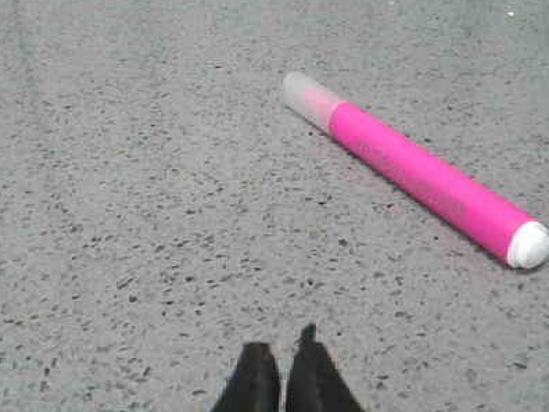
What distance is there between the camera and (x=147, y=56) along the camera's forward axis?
351 millimetres

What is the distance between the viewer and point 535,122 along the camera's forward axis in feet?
0.907

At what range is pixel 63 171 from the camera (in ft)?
0.856

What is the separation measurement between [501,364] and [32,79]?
255 millimetres

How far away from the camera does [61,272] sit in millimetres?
213

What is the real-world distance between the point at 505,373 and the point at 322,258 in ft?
0.210

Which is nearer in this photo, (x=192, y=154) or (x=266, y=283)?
(x=266, y=283)

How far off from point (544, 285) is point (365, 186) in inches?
2.80

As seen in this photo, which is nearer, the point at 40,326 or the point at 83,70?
the point at 40,326

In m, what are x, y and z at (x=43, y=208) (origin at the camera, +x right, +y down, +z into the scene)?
(-0.081, 0.001, 0.241)

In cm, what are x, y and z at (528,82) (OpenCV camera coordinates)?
(11.4, -5.5, 30.5)

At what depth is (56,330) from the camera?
0.192 meters

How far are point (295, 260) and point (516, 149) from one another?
0.347ft

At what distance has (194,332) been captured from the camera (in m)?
0.189

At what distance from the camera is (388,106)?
0.966 ft

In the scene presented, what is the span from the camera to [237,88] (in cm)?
31.6

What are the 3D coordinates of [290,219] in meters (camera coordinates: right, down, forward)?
(0.005, 0.005, 0.230)

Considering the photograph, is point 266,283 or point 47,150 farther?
point 47,150

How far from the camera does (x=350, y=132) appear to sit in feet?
0.834

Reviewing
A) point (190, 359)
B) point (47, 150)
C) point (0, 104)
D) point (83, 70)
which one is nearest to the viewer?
point (190, 359)

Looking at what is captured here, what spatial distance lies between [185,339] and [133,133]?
0.121 meters

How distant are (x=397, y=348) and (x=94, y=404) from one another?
78 millimetres

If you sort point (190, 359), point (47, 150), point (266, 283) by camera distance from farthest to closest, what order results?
point (47, 150) → point (266, 283) → point (190, 359)
